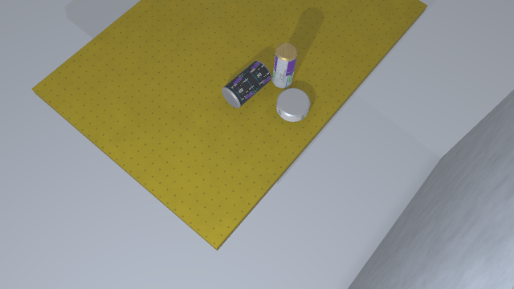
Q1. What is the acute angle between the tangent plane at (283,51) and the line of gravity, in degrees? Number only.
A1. 89

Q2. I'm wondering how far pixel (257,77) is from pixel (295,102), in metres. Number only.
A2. 0.114

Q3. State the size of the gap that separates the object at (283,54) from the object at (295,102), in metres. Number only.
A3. 0.018

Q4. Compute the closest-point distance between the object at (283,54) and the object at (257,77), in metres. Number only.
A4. 0.006

